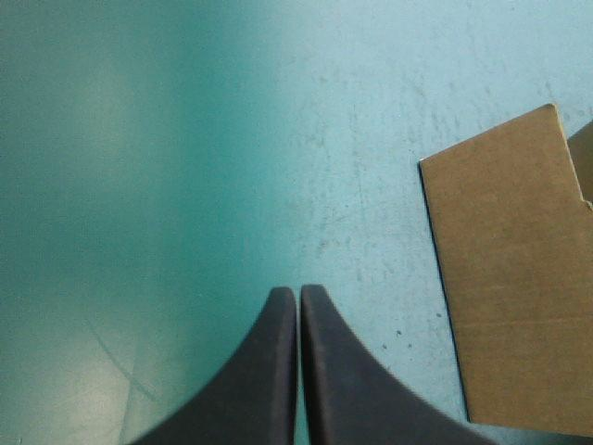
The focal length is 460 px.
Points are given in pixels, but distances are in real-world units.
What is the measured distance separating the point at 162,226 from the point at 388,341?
0.578 feet

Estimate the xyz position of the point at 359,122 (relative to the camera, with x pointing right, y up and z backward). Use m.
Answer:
(0.051, 0.059, -0.350)

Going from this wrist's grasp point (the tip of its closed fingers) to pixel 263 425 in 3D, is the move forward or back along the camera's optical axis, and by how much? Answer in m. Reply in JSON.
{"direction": "back", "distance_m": 0.058}

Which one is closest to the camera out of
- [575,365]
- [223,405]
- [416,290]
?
[223,405]

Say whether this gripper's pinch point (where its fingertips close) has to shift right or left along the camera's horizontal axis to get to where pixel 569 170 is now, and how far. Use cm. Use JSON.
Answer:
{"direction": "right", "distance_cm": 13.9}

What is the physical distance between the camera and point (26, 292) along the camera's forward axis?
316 mm

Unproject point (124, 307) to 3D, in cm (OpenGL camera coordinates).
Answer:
(-11.4, -7.3, -31.4)

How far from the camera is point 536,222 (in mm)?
252

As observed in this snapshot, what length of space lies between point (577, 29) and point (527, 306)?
24.9 cm

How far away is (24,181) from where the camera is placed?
33.7cm

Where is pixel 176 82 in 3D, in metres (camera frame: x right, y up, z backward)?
(-0.090, 0.092, -0.358)

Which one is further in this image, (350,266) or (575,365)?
(350,266)

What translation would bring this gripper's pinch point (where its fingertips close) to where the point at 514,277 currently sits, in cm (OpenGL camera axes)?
(12.6, -1.3, -14.5)

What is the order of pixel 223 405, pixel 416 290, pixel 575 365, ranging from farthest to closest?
pixel 416 290 → pixel 575 365 → pixel 223 405

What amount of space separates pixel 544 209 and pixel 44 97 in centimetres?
35.2

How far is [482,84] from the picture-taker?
359mm

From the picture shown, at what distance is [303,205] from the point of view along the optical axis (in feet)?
1.092

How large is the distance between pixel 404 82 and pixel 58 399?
330mm

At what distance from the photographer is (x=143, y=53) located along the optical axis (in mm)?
364

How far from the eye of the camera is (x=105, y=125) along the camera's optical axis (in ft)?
1.143

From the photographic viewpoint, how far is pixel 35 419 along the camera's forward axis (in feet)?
0.970

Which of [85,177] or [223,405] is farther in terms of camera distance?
[85,177]

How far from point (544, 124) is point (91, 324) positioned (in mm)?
303

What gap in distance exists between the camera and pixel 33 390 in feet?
0.985

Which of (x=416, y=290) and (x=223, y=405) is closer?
(x=223, y=405)

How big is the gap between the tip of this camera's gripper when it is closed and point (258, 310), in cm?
20.1

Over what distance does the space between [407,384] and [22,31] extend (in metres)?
0.393
